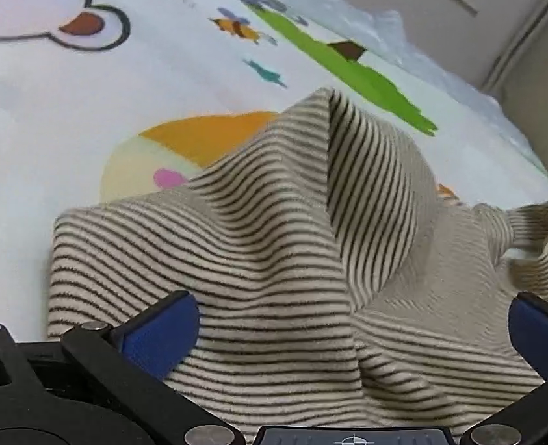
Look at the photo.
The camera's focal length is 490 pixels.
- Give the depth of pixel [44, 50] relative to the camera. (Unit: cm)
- It's roughly 24.0cm from the lens.
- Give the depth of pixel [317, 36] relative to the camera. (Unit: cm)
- It's roughly 60.9cm from the lens.
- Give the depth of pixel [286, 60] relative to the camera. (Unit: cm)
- It's roughly 46.5cm from the lens.
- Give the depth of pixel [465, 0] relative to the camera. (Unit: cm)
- It's roughly 187.2cm from the lens.
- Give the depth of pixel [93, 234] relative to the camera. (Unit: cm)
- It's roughly 14.5cm from the lens.
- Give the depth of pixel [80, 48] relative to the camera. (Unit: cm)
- It's roughly 26.3cm from the lens.
